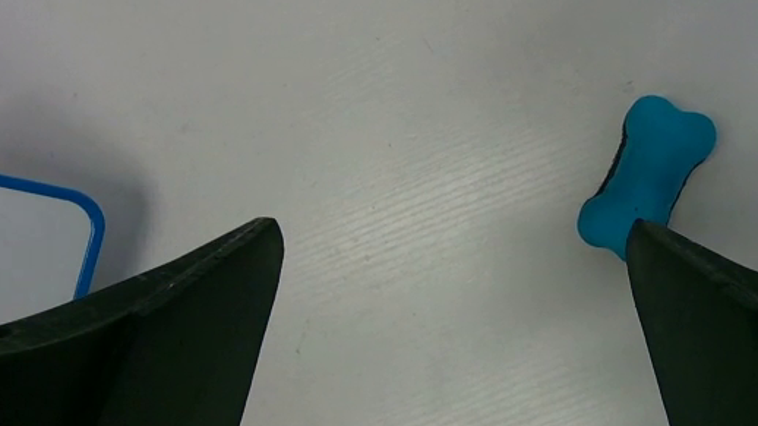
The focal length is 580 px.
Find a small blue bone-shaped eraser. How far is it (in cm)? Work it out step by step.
Pixel: (647, 174)
Edge pixels: (612, 251), (680, 109)
Size in pixels = √((680 − 612)² + (251 − 109)²) = 157 px
True size ≈ 6.7 cm
Depth = focal length × true size / size in pixels = 580 × 6.7 / 157 = 24.8 cm
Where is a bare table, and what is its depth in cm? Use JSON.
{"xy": [454, 240], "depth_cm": 28.9}
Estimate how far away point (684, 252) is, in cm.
11.3
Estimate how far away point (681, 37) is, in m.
0.269
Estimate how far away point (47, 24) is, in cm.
36.4
